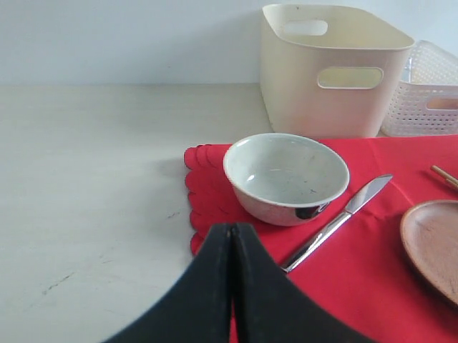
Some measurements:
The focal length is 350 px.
Prompt: As seen by the hand camera, should the hand move up or down to line up on the cream bin at 329,67? Format: JSON
Response: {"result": "up"}

Prompt: Is the white lattice basket at 429,93 rightward of where the gripper currently is? Format: JSON
Response: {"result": true}

Prompt: How much reach is still needed along the approach axis to get level with the bowl at 287,175? I need it in centimeters. Format: JSON
Response: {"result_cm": 27.0}

